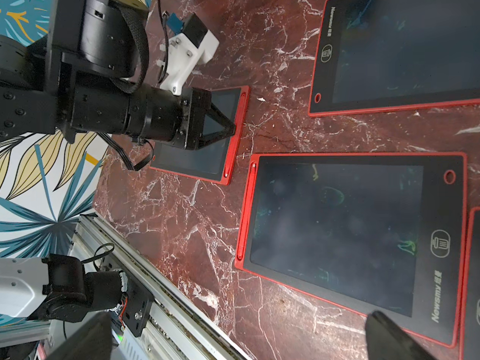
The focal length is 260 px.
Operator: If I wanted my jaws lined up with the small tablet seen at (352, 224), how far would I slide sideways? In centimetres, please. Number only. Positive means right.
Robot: +11.4
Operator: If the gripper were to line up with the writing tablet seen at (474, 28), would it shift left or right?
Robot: right
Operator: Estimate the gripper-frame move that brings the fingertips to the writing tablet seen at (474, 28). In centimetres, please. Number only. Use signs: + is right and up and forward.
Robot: [+20.4, +9.8, +19.1]
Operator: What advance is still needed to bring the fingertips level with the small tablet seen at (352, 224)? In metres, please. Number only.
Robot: 0.147
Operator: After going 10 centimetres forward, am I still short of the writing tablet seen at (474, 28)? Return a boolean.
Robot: true
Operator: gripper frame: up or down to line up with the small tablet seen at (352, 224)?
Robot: down
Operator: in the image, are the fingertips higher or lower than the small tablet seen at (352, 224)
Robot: lower
